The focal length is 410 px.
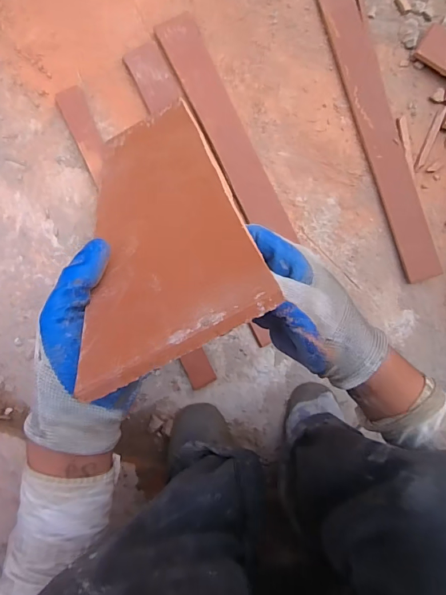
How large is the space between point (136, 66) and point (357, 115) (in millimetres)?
346

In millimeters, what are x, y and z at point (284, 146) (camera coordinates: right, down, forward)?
(98, -240, 646)

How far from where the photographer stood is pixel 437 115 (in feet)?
2.13

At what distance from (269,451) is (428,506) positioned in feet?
1.55

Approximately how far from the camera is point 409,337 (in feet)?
2.19

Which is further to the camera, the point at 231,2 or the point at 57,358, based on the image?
the point at 231,2

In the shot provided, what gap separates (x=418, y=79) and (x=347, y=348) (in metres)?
0.56

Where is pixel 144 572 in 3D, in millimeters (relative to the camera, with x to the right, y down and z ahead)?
(-43, 149, 219)

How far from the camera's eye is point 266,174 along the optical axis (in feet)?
2.12

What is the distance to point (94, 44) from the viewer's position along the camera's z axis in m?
0.62

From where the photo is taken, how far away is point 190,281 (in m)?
0.26

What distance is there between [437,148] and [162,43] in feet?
1.51

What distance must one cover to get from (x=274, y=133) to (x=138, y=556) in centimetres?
59.6

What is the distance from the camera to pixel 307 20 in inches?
24.89

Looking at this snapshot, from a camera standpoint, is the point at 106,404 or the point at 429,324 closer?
the point at 106,404

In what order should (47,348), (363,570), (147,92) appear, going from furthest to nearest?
1. (147,92)
2. (47,348)
3. (363,570)

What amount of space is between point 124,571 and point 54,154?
584 millimetres

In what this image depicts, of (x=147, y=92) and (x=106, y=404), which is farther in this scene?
(x=147, y=92)

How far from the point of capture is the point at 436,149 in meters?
0.65

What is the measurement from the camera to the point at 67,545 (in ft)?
1.01

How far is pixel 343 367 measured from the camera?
0.32m

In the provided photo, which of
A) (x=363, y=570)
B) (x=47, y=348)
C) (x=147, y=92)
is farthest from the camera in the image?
(x=147, y=92)

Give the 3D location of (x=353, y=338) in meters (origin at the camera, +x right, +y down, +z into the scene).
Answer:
(0.098, 0.031, 0.303)
